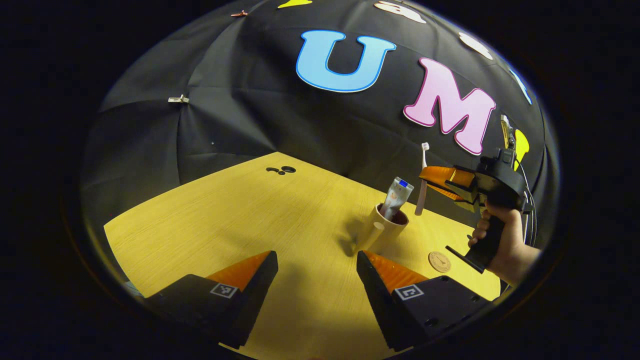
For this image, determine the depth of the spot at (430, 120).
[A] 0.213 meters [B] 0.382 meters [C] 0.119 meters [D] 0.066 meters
B
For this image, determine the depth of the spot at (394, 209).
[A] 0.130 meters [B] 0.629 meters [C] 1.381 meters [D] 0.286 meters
D
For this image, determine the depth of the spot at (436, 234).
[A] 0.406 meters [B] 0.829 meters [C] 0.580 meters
A
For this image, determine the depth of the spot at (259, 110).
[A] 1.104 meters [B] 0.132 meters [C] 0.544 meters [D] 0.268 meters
C
